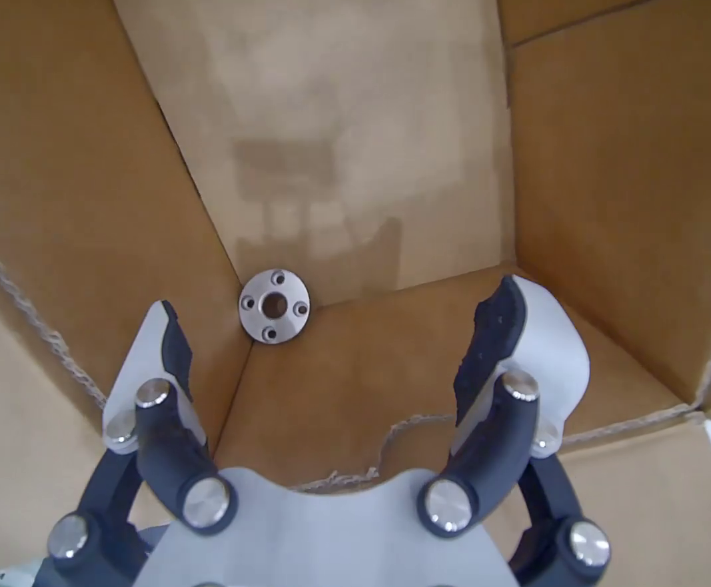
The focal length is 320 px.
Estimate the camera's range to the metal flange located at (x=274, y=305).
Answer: 0.248 m
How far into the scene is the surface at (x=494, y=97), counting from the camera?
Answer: 0.199 m
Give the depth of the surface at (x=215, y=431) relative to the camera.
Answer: 0.175 m
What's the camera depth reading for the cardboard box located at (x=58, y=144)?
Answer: 0.112 m
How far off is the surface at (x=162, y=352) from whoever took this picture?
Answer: 0.090 m
